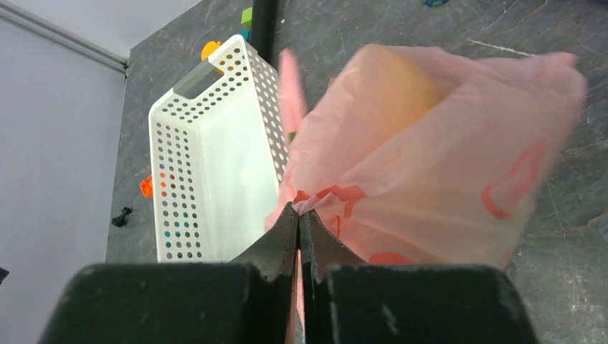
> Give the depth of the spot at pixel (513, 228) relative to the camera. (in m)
Maybe 0.259 m.
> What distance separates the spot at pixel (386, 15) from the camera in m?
Its depth is about 0.378 m.
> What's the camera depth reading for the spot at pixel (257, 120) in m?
0.462 m from the camera.
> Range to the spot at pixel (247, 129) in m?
About 0.470 m from the camera.
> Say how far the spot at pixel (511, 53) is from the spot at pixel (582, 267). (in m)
Straight line: 0.198 m.
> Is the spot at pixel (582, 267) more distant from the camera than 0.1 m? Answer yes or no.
Yes.
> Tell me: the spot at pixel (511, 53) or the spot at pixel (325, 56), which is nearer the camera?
The spot at pixel (511, 53) is nearer the lens.
